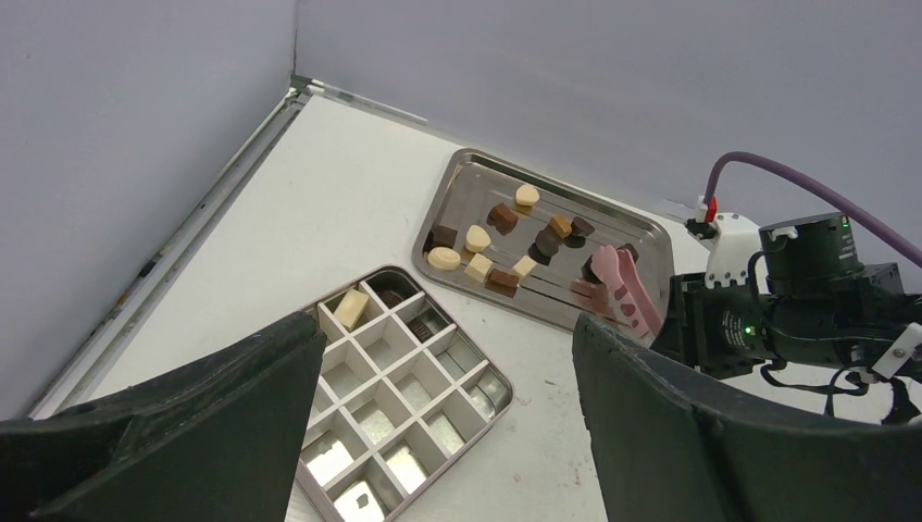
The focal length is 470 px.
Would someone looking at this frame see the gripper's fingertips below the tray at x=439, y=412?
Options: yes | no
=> no
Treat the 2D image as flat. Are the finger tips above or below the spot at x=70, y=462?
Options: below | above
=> above
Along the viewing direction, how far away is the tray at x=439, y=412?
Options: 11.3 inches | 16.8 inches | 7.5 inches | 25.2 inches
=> 16.8 inches
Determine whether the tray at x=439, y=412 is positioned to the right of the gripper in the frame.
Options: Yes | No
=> No
